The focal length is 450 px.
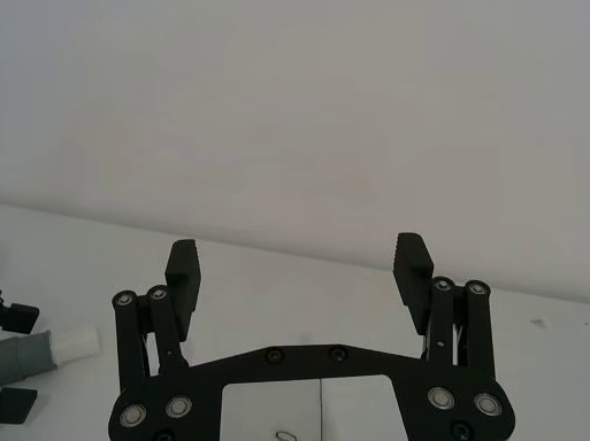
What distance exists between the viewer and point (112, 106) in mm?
419

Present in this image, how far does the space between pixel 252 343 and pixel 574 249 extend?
303mm

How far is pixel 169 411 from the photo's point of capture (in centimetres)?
10.7

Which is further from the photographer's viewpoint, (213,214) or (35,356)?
(213,214)

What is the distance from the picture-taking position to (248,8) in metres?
0.35

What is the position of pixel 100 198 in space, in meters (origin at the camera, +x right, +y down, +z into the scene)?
(-0.206, -0.024, 0.471)

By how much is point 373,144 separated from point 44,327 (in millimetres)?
305

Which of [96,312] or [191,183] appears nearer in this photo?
[96,312]

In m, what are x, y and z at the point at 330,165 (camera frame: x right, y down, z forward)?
(0.032, -0.050, 0.413)

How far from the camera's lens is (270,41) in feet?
1.19

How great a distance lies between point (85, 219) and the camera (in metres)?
0.46

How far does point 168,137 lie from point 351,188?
18.0 centimetres

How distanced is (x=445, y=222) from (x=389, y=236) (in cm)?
5.3

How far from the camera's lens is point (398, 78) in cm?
36.2

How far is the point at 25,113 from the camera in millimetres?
438

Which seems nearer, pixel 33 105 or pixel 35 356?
pixel 35 356

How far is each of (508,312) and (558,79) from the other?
195 mm

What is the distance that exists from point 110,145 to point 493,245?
38.2 centimetres

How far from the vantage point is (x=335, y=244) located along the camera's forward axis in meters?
0.45

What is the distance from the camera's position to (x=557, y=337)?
376 millimetres

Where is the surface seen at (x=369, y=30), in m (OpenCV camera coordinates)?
(0.058, -0.148, 0.345)
